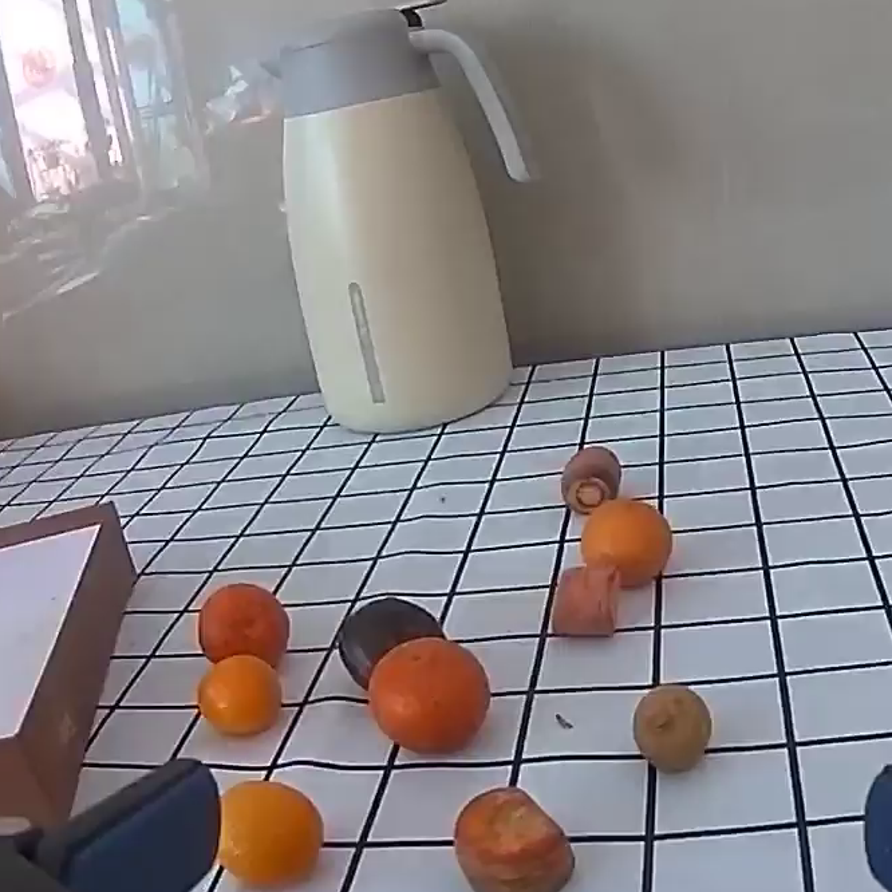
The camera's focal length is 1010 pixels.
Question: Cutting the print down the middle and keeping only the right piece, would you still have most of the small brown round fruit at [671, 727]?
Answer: yes

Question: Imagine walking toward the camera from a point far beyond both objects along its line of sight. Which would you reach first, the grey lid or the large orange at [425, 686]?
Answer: the grey lid

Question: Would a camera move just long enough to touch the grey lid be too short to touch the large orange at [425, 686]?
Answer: no

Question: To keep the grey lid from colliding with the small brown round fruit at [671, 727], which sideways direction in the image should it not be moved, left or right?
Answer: right

